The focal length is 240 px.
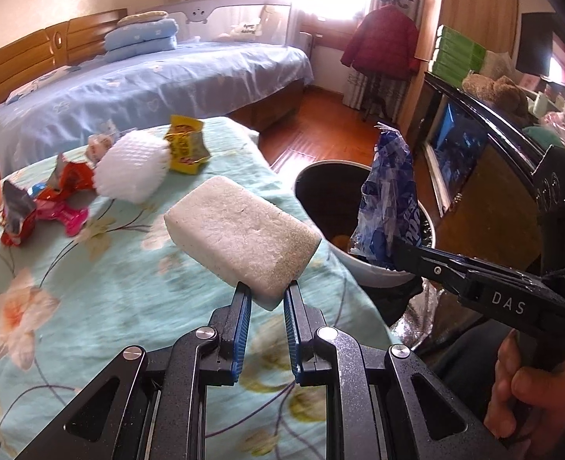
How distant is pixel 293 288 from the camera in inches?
4.36

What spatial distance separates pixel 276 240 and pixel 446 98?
1156 mm

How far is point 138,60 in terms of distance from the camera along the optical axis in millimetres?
909

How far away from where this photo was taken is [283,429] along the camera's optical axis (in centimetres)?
10.5

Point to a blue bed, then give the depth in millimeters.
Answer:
(151, 94), 477 millimeters

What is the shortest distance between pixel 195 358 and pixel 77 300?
0.150 m

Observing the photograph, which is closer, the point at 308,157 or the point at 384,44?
the point at 308,157

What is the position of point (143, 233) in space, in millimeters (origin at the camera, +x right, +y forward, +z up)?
(-123, 189, -3)

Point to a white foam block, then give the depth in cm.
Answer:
[241, 236], 12.4 cm

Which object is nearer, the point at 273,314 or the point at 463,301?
the point at 463,301

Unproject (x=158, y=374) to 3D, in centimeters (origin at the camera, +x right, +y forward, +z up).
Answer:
(-3.9, 6.0, -4.7)

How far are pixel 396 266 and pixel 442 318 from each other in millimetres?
413

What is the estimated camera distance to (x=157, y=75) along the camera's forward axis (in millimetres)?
498

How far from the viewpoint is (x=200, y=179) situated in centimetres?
24.8

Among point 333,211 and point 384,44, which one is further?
point 384,44

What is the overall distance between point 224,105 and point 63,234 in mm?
766

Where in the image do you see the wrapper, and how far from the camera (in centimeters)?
[389,208], 15.8 centimeters

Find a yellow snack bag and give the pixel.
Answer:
(186,150)

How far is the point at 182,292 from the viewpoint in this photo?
16.0 centimetres

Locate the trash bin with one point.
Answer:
(370,267)

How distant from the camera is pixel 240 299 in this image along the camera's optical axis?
3.96 inches

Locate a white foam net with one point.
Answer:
[132, 173]

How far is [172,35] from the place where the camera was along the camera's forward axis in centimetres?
114.4
